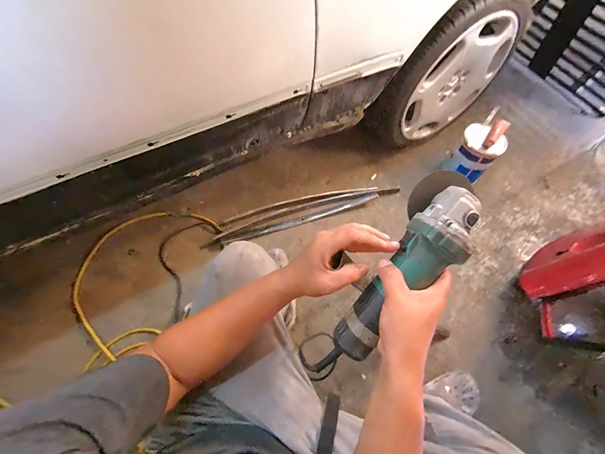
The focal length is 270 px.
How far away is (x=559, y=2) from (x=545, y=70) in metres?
0.340

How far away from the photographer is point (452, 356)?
914 millimetres

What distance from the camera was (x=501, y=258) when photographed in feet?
3.554

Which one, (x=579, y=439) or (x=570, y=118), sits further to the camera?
(x=570, y=118)

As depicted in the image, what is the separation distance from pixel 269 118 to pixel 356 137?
47.0 cm

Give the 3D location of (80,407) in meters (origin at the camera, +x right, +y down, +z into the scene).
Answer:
(-0.202, 0.164, 0.242)

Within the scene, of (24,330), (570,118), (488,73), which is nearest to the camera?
(24,330)

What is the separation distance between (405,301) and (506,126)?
1.166m

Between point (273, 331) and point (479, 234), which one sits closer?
point (273, 331)

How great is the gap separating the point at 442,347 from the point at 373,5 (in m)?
1.046

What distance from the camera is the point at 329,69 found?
721 millimetres

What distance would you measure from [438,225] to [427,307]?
96mm

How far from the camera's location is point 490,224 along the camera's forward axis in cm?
113.1

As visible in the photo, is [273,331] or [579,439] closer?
[273,331]

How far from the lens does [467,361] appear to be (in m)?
0.913

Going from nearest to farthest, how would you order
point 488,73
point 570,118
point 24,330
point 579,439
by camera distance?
point 579,439
point 24,330
point 488,73
point 570,118

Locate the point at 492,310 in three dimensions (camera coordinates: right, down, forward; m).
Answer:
(0.700, 0.306, 0.976)

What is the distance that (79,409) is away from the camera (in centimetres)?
23.9

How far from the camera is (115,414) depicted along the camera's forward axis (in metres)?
0.271

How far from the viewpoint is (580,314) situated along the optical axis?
1172mm

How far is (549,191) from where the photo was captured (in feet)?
3.877

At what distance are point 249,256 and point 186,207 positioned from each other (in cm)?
80.9

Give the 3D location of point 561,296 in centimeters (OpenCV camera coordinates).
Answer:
(84.5, 22.6, 86.6)
